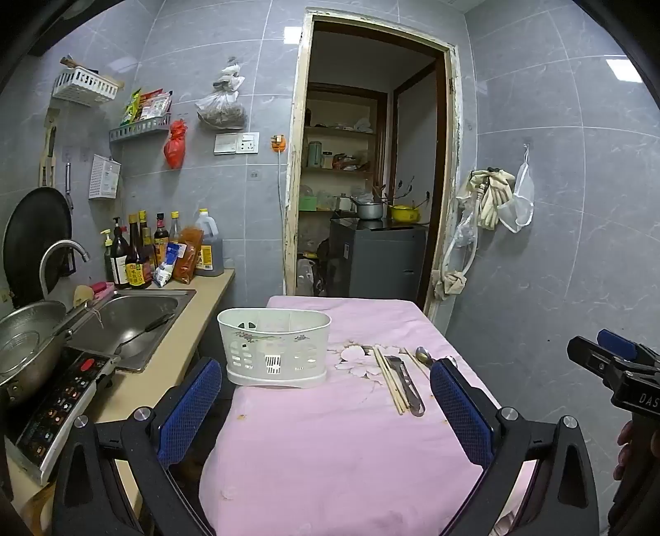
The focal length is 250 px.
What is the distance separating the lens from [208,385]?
0.094 meters

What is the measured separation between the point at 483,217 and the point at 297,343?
885 mm

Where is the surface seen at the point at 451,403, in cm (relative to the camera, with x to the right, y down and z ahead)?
(5.0, 4.6, 8.4)

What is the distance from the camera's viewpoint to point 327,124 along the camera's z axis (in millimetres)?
1963

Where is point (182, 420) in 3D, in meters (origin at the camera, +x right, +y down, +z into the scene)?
(-0.051, 0.047, 0.070)

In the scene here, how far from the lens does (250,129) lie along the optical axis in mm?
785

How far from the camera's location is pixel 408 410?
14.63 inches

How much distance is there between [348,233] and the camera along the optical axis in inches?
57.25

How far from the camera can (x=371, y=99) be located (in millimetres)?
1799

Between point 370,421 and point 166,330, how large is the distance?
19.34 inches

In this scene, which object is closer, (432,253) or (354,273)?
(432,253)

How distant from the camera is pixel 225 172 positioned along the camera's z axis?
83.1 centimetres

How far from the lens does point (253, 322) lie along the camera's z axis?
0.435 meters

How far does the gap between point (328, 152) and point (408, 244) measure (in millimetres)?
1223

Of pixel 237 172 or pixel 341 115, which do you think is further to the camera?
pixel 341 115

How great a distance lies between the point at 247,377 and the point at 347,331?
279 mm

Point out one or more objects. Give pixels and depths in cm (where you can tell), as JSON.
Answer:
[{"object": "wok", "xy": [25, 346]}, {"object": "open doorway", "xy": [363, 186], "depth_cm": 222.4}, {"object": "white slotted utensil caddy", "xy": [274, 349], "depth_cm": 38.2}, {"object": "pink cloth", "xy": [330, 433], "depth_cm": 33.0}, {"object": "sink", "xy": [128, 326], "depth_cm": 66.9}, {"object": "induction cooker", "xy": [62, 396]}]

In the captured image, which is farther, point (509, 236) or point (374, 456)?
point (509, 236)
